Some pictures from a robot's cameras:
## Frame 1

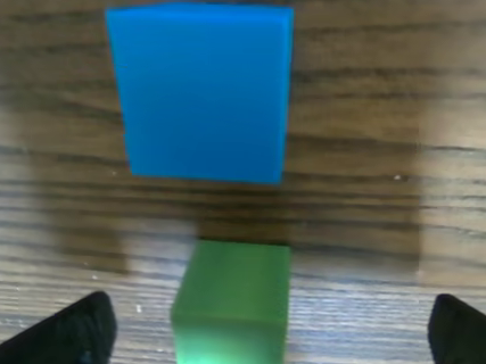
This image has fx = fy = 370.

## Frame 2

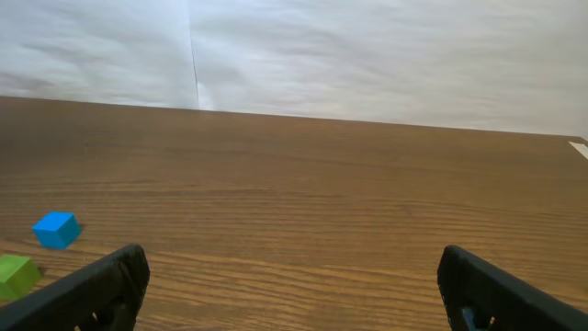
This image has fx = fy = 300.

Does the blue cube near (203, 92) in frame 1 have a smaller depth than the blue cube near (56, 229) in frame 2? yep
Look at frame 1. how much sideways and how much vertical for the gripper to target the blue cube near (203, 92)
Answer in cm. left 1.1 cm; up 6.1 cm
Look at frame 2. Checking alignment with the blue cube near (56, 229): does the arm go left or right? left
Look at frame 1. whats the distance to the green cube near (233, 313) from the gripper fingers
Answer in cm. around 1.9 cm
